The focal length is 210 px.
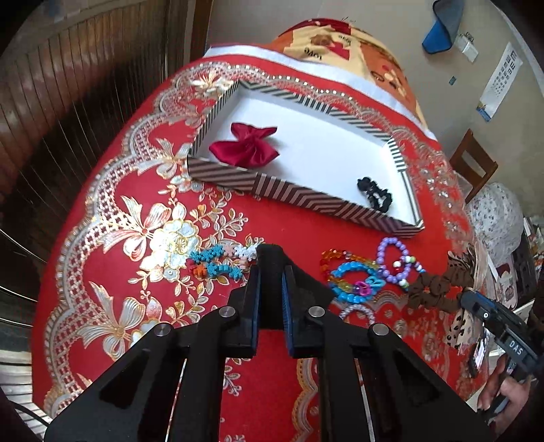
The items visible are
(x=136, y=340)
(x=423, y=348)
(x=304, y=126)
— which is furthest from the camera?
(x=304, y=126)

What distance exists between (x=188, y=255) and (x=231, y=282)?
0.049 m

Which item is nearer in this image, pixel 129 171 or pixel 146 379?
pixel 146 379

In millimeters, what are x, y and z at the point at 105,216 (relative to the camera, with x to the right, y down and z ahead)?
(-183, -8, 182)

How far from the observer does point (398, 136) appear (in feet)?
1.397

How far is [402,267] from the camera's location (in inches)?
9.60

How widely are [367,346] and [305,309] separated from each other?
0.101 feet

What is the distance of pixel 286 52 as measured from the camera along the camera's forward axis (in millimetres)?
382

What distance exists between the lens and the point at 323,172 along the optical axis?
0.947 feet

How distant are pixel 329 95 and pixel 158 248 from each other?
0.433 metres

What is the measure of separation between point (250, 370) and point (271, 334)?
0.134ft

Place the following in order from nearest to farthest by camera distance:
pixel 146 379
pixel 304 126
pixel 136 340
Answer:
1. pixel 146 379
2. pixel 136 340
3. pixel 304 126

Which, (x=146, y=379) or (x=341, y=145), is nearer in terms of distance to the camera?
(x=146, y=379)

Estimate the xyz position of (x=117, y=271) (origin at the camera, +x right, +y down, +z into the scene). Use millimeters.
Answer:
(-148, 48, 162)

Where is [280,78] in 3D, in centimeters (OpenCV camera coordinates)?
(2.3, -30.5, 36.8)

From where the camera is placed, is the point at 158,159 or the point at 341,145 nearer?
the point at 158,159

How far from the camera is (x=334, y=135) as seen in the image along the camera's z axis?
0.347m

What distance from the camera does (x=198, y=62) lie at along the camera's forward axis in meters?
0.349

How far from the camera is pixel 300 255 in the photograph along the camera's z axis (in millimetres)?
220

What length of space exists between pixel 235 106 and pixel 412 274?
386 millimetres

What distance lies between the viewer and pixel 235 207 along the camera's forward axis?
228 mm

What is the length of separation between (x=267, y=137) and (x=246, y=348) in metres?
0.290

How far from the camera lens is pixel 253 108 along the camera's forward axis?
32.8cm
